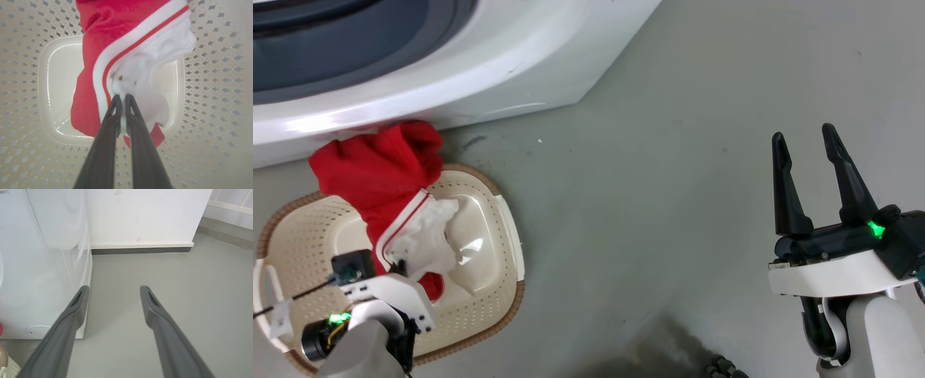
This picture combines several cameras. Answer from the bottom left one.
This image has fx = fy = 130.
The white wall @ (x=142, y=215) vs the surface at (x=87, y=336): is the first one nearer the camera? no
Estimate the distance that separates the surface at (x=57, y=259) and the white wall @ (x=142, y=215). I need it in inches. 25.3
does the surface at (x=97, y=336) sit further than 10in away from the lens yes
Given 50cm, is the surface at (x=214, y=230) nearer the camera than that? no
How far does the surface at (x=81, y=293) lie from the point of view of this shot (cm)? 9.6
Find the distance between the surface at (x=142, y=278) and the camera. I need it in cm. 75.1
